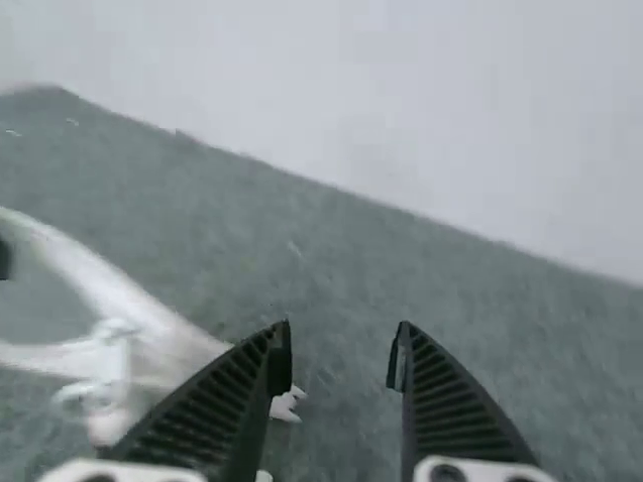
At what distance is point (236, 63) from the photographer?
1.896ft

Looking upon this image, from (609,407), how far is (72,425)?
0.409m

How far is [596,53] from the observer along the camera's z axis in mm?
410

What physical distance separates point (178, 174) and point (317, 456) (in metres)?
0.398

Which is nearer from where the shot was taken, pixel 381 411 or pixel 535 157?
pixel 381 411

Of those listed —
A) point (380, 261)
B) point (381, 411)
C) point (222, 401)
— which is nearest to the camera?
point (222, 401)

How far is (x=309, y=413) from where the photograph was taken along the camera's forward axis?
34.1cm

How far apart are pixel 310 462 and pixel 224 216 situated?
0.298m

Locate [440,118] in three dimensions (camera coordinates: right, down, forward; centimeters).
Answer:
(13.2, -13.6, 50.4)

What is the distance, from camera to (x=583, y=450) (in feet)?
1.097

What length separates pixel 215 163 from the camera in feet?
2.007

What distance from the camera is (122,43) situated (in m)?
0.638

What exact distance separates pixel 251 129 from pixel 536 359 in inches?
17.75

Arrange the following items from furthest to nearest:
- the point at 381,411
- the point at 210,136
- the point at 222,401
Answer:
the point at 210,136
the point at 381,411
the point at 222,401

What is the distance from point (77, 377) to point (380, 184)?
39.9 centimetres

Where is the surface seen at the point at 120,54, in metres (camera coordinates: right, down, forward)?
(-0.282, -0.262, 0.648)

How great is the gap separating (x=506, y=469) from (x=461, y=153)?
1.588 ft

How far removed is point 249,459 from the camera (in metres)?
0.092

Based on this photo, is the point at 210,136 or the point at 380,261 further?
the point at 210,136

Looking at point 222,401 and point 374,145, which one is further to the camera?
point 374,145

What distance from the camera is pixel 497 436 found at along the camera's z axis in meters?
0.084

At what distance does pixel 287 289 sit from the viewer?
1.455 ft

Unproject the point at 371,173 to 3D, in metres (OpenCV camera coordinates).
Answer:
(0.066, -0.087, 0.589)
